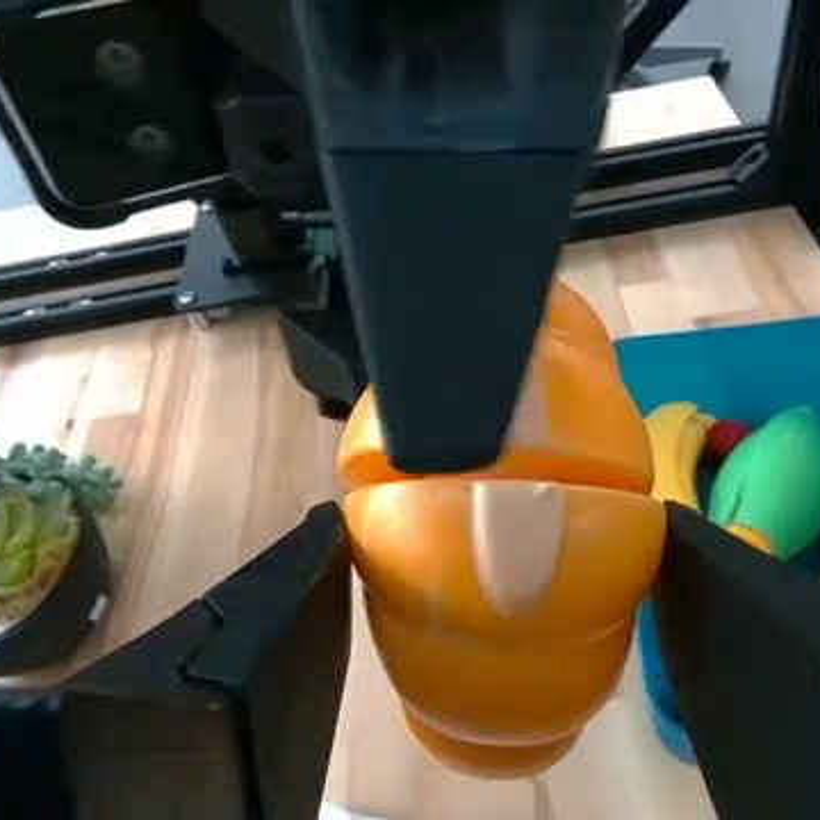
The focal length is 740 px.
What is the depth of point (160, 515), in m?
0.422
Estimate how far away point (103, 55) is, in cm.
13.3
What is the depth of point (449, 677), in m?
0.090
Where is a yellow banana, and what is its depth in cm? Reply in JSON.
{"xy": [677, 424], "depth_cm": 36.6}
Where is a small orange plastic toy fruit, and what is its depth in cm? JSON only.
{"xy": [504, 550], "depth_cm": 8.5}
